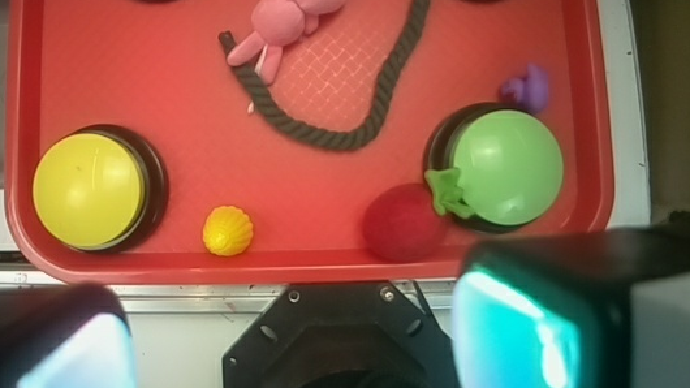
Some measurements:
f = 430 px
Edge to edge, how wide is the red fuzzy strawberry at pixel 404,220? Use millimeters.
47 mm
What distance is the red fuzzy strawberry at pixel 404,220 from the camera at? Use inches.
10.0 in
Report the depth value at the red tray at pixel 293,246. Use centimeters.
28.5 cm
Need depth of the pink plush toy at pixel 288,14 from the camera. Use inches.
10.6 in
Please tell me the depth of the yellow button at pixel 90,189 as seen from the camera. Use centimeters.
25.4 cm
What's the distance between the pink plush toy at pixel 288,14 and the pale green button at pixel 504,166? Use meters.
0.162 m
